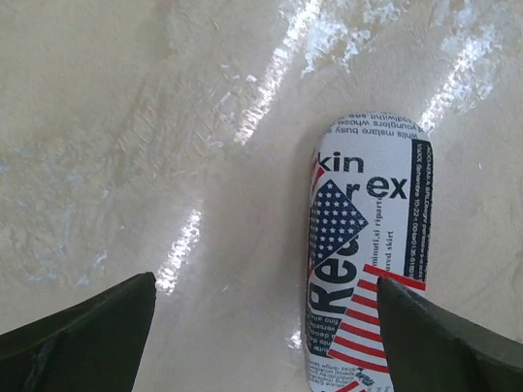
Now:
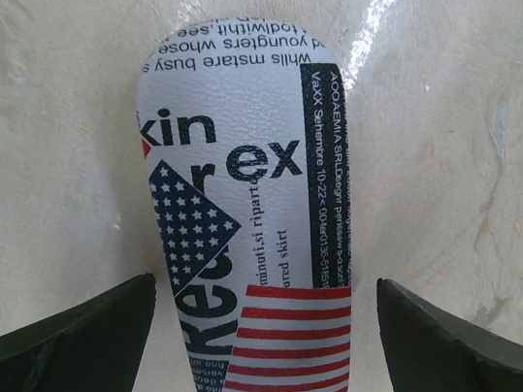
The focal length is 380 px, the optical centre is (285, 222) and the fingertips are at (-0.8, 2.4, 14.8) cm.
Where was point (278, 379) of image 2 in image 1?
[372, 342]
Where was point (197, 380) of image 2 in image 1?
[314, 335]
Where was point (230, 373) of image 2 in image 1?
[340, 329]
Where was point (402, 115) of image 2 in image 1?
[463, 182]
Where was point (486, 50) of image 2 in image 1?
[519, 149]
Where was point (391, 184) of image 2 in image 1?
[453, 228]
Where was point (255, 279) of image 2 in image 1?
[370, 261]
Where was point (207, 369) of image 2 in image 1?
[324, 324]
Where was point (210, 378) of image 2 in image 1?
[324, 333]
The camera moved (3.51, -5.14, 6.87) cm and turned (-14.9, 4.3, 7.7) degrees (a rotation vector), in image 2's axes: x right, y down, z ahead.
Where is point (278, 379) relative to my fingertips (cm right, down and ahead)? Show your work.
In image 1: (372, 342)
Lens distortion: small
With the camera's turn undone = (372, 342) rotated by (14.9, -4.3, -7.7) degrees = (347, 229)
Parallax in y = 229 − 379 = -150 px
Pixels from centre = 229 − 222 = 7 px
Depth = (focal length × move down − pixels from centre × move ahead) ÷ parallax = (380 × (-5.14) − 7 × 6.87) ÷ (-150) = (-1953.2 − 48.09) ÷ (-150) = -2001.29 ÷ (-150) = 13.3 cm
Right of the camera = (x − centre x) × depth ÷ focal length = (278 − 285) × 13.3 ÷ 380 = -0.2 cm
Down from the camera = (y − centre y) × depth ÷ focal length = (379 − 222) × 13.3 ÷ 380 = 5.5 cm
Offset = (right, down, depth) − fingertips = (-0.2, 5.5, 13.3) − (-0.8, 2.4, 14.8) = (0.6, 3.1, -1.5) cm
If I closed now, would that point be between the fingertips? maybe
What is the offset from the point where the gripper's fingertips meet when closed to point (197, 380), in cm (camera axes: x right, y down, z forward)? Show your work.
In image 1: (314, 335)
Lens distortion: small
With the camera's turn undone = (314, 335) rotated by (14.9, -4.3, -7.7) degrees = (293, 230)
Parallax in y = 230 − 380 = -150 px
Pixels from centre = 230 − 222 = 8 px
Depth = (focal length × move down − pixels from centre × move ahead) ÷ parallax = (380 × (-5.14) − 8 × 6.87) ÷ (-150) = (-1953.2 − 54.96) ÷ (-150) = -2008.16 ÷ (-150) = 13.4 cm
Right of the camera = (x − centre x) × depth ÷ focal length = (197 − 285) × 13.4 ÷ 380 = -3.1 cm
Down from the camera = (y − centre y) × depth ÷ focal length = (380 − 222) × 13.4 ÷ 380 = 5.6 cm
Offset = (right, down, depth) − fingertips = (-3.1, 5.6, 13.4) − (-0.8, 2.4, 14.8) = (-2.3, 3.2, -1.4) cm
If I closed now, would that point be between the fingertips? maybe
